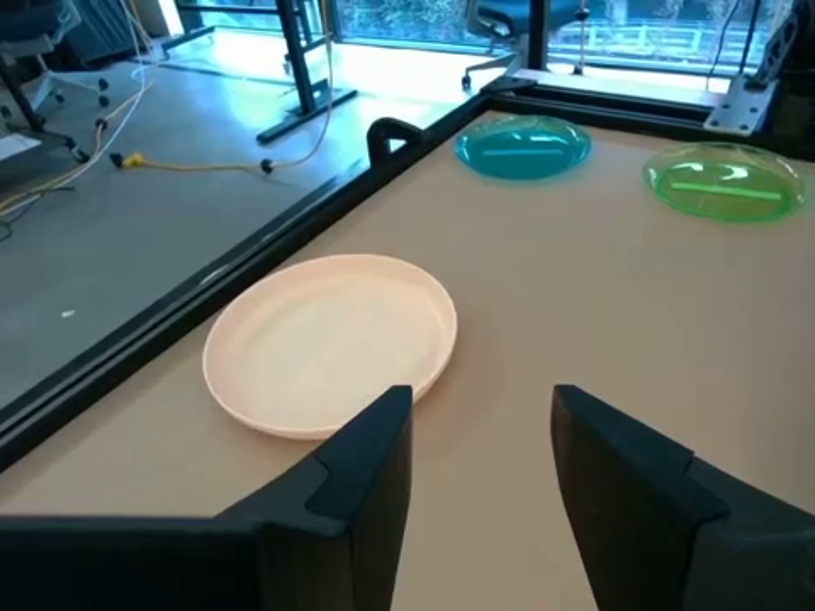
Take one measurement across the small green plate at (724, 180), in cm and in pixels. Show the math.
Actual size ~ 14.5 cm
Edge pixels: (647, 182), (803, 182)
Apparent size = 803 - 647 = 156 px
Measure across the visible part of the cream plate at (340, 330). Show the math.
Actual size ~ 18.4 cm
Edge pixels: (212, 391), (448, 293)
Apparent size = sqrt((448 - 212)**2 + (391 - 293)**2) = 256 px
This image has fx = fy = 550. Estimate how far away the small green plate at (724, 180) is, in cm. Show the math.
Distance from the camera = focal length * actual size / apparent size = 550 * 14.5 / 156 = 51.1 cm
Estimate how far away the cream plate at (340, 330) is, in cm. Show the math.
Distance from the camera = focal length * actual size / apparent size = 550 * 18.4 / 256 = 39.5 cm
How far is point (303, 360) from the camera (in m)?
0.407
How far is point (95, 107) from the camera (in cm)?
354.1
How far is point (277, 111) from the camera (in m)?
3.176
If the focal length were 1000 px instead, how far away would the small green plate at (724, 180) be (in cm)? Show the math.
Distance from the camera = focal length * actual size / apparent size = 1000 * 14.5 / 156 = 92.9 cm
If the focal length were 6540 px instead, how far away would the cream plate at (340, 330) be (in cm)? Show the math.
Distance from the camera = focal length * actual size / apparent size = 6540 * 18.4 / 256 = 470.1 cm
